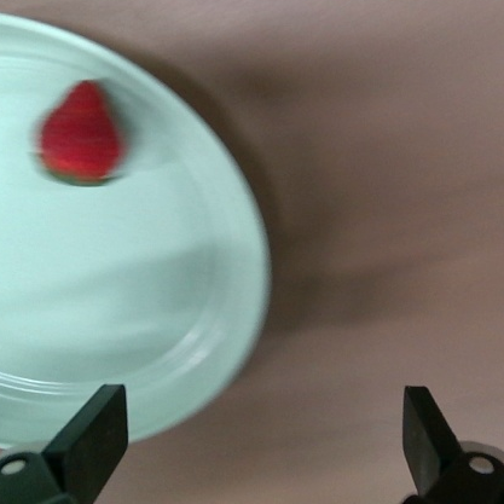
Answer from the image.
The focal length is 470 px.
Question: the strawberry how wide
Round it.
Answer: About 3 centimeters

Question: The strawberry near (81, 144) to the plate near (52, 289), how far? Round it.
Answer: About 8 centimeters

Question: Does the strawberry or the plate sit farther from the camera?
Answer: The plate

